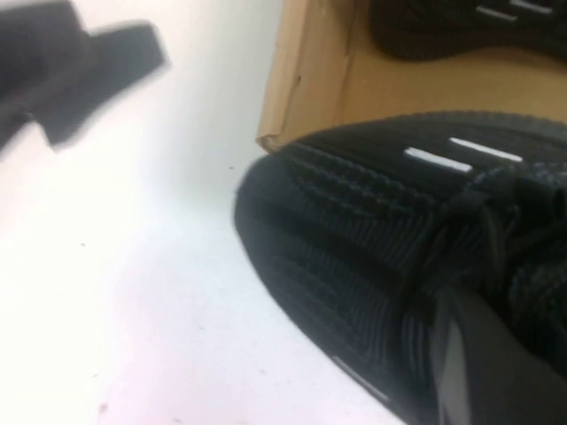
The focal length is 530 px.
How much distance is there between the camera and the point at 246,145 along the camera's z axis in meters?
0.482

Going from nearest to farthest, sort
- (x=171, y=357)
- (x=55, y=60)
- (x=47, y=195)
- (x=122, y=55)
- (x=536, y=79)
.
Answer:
(x=55, y=60) < (x=122, y=55) < (x=536, y=79) < (x=171, y=357) < (x=47, y=195)

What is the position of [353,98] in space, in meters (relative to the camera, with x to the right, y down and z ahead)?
(0.065, -0.101, 0.450)

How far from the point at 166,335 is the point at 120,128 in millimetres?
216

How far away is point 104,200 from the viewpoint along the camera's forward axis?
0.530m

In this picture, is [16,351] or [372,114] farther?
[16,351]

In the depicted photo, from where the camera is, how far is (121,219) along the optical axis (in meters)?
0.518

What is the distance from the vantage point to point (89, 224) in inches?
20.91

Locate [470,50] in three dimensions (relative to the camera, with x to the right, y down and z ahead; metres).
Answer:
(0.151, -0.130, 0.418)

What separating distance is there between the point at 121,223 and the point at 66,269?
0.243 ft

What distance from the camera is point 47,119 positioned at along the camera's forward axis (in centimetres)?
26.5

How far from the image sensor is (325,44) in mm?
408

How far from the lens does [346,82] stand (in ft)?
1.494

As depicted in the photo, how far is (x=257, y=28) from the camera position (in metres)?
0.504

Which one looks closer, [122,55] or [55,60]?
[55,60]

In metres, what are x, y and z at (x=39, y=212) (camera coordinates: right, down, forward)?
(-0.246, -0.007, 0.560)

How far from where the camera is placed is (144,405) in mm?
463

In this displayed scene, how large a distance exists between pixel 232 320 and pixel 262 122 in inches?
7.14

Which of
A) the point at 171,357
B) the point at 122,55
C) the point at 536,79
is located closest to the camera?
the point at 122,55

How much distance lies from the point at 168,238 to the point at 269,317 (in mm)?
125

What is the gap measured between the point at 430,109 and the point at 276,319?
208 mm

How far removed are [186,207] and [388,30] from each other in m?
0.231

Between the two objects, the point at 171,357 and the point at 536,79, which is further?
the point at 171,357
